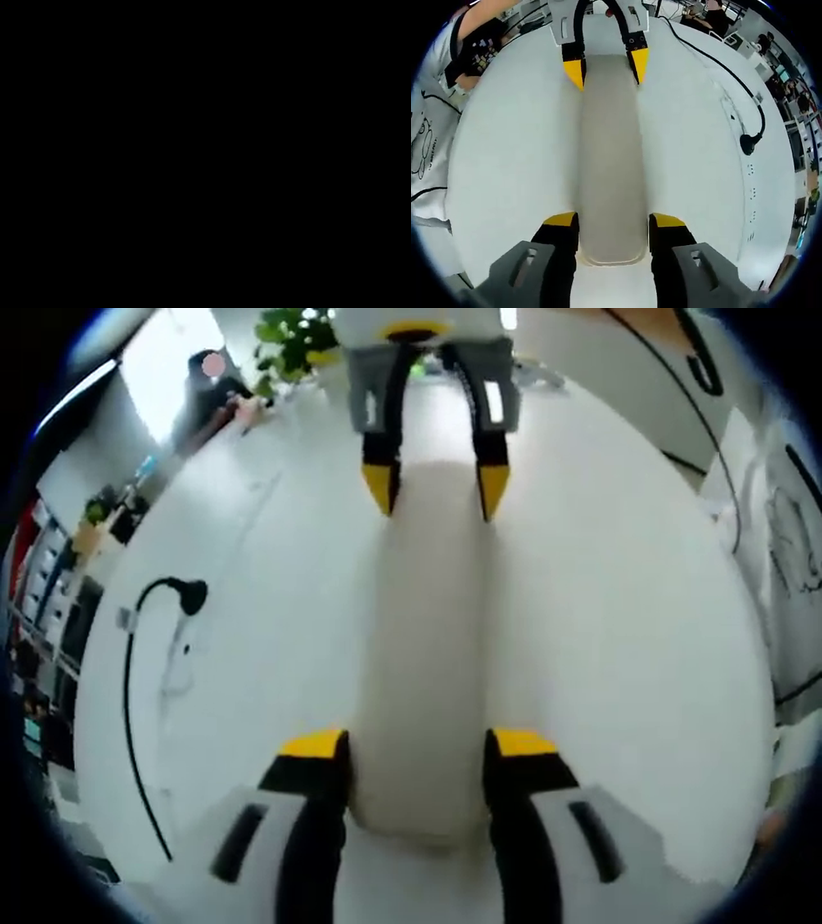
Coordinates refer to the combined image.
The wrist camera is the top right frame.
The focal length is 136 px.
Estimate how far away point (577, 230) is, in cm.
8.6
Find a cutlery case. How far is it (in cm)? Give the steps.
Location: (608, 160)
Endpoints: (579, 161), (642, 157)
Size in pixels = sqrt((642 - 579)^2 + (161 - 157)^2) = 63 px
Actual size: about 5.0 cm
Distance from the camera = focal length * actual size / size in pixels = 136 * 5.0 / 63 = 10.8 cm
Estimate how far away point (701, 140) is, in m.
0.148
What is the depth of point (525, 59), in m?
0.191
